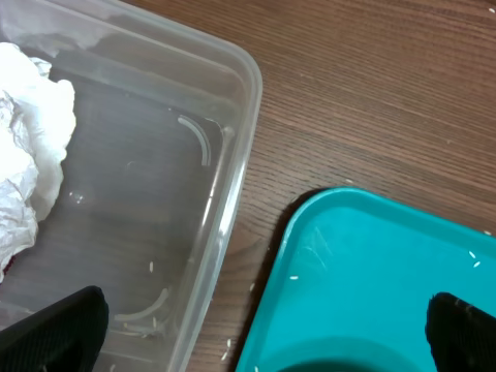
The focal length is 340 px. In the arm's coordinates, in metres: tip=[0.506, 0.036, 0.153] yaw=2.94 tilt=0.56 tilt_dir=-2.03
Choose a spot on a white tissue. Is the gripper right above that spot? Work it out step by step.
White tissue: at (4, 109)
Where the gripper would land: (233, 250)
Offset right in the image ≈ -0.131 m
Offset up in the image ≈ 0.082 m
Image right, in the arm's axes = (cos(yaw), sin(yaw)) = (cos(2.94), sin(2.94)) = (-0.980, 0.200)
Image up, in the arm's axes = (-sin(yaw), cos(yaw)) = (-0.200, -0.980)
Move = offset right · image right + offset up · image up = -0.131 · (-0.980, 0.200) + 0.082 · (-0.200, -0.980) = (0.112, -0.107) m
Goal = tip + move = (0.506, 0.036) + (0.112, -0.107) = (0.618, -0.071) m
Length of the move = √(0.112² + (-0.107)²) = 0.155 m
Lined up (within 0.02 m)? 0.155 ≥ 0.02, so no
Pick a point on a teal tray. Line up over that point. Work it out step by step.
Teal tray: at (372, 254)
Where the gripper would land: (233, 250)
Offset right in the image ≈ 0.108 m
Offset up in the image ≈ -0.003 m
Image right, in the arm's axes = (cos(yaw), sin(yaw)) = (cos(2.94), sin(2.94)) = (-0.980, 0.200)
Image up, in the arm's axes = (-sin(yaw), cos(yaw)) = (-0.200, -0.980)
Move = offset right · image right + offset up · image up = 0.108 · (-0.980, 0.200) + (-0.003) · (-0.200, -0.980) = (-0.105, 0.025) m
Goal = tip + move = (0.506, 0.036) + (-0.105, 0.025) = (0.401, 0.061) m
Length of the move = √((-0.105)² + 0.025²) = 0.108 m
Lined up before the move (within 0.02 m)? 0.108 ≥ 0.02, so no
